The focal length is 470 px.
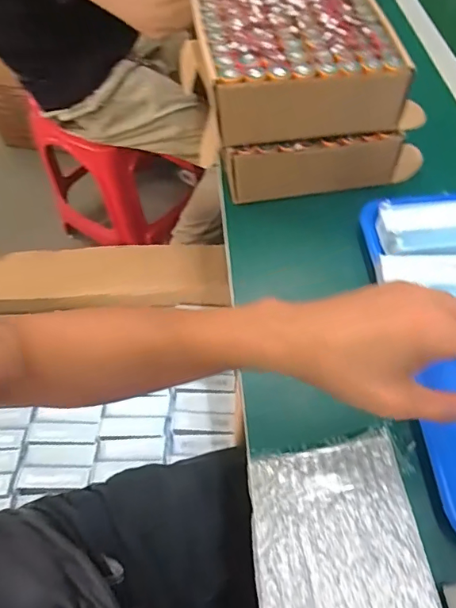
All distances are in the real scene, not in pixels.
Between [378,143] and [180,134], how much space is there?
0.63 meters

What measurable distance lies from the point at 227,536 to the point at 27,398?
0.32 metres

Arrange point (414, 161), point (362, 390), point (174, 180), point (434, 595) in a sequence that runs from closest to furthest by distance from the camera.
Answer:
point (362, 390)
point (434, 595)
point (414, 161)
point (174, 180)

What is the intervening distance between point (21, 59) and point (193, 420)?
2.550 ft

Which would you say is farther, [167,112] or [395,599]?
[167,112]

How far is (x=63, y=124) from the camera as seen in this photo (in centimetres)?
102.3

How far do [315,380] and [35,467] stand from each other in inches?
24.28

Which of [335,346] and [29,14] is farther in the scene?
[29,14]

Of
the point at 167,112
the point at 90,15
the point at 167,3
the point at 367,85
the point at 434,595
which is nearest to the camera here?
the point at 434,595

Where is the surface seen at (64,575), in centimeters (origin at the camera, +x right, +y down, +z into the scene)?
(-14.3, 24.5, 48.5)

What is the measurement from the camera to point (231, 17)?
0.47 m

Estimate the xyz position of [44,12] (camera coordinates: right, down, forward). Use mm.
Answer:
(-312, -508, 835)

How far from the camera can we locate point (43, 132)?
1109 millimetres

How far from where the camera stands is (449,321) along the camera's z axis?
10.19 inches

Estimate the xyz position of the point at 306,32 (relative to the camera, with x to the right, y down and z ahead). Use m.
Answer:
(0.079, -0.271, 0.441)

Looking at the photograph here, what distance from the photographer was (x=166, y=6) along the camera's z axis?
0.71m

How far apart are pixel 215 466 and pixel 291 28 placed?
517mm

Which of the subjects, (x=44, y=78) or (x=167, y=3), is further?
(x=44, y=78)

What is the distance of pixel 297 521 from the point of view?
0.36 metres

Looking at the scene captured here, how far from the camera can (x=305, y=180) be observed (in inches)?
19.91

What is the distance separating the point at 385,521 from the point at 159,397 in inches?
20.01

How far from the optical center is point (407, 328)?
0.26 meters

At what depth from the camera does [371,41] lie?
43.1 cm
